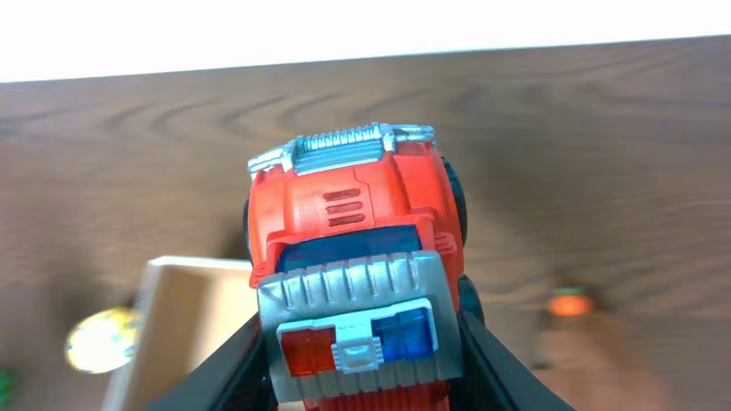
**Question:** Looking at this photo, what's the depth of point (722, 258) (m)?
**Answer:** 0.377m

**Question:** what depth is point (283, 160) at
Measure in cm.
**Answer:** 9.4cm

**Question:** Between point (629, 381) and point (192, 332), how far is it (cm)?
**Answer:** 45.7cm

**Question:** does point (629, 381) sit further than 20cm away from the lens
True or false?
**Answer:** True

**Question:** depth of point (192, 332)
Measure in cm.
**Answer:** 42.1cm

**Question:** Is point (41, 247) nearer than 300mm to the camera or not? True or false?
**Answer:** False

